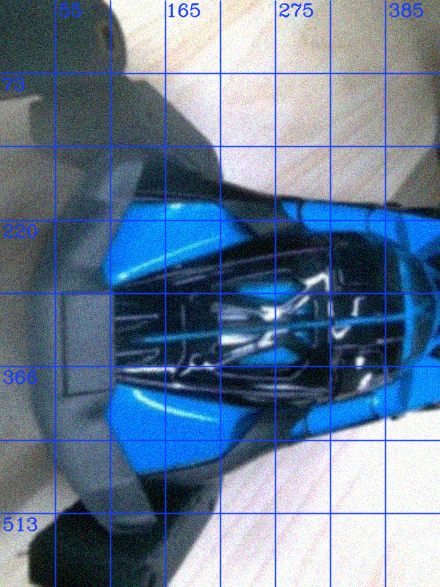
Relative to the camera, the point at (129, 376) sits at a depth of 67 millimetres.
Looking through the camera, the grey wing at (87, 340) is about 58 millimetres away.
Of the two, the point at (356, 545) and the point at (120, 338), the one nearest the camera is the point at (120, 338).
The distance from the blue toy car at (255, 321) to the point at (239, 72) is 86 millimetres.
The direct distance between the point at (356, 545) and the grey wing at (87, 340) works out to 141 millimetres.
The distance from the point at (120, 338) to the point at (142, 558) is 34 millimetres.
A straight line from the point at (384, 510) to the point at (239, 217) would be 139 millimetres long.
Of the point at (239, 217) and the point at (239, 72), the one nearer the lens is the point at (239, 217).
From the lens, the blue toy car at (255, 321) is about 74 millimetres away.
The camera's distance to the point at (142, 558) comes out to 63 millimetres.
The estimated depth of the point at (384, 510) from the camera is 153 millimetres.
